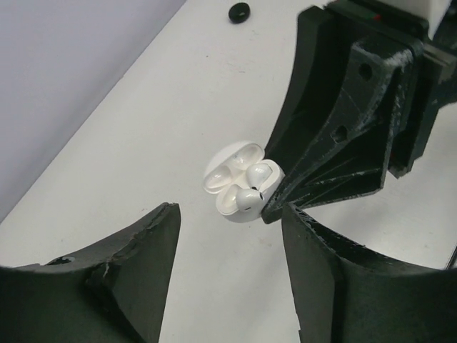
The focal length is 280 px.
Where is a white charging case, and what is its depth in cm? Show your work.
Location: (224, 179)
Edge pixels: (220, 213), (260, 147)
Span in pixels = √((260 - 220)² + (213 - 147)²) = 77 px
Real span ≈ 5.0 cm
Distance = focal length × real span / span in pixels = 280 × 5.0 / 77 = 18.2 cm
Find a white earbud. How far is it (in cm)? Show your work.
Location: (258, 173)
Edge pixels: (248, 184), (265, 163)
Span in pixels = √((265 - 248)² + (184 - 163)²) = 27 px
Real span ≈ 1.7 cm
Distance = focal length × real span / span in pixels = 280 × 1.7 / 27 = 17.6 cm
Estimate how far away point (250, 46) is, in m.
0.569
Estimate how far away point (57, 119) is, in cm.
61.9
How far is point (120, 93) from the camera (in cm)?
64.0
